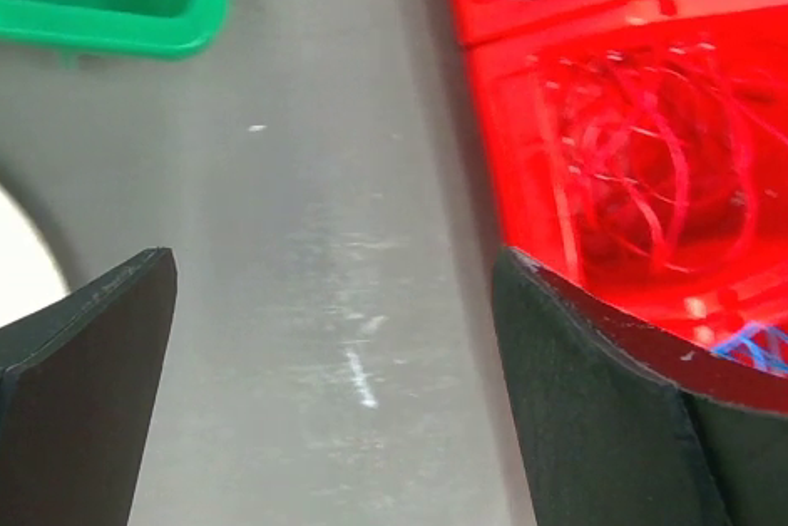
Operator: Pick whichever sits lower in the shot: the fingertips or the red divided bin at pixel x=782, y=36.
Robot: the fingertips
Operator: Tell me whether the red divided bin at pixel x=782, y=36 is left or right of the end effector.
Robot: right
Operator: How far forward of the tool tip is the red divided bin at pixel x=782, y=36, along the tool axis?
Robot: 16.5 cm
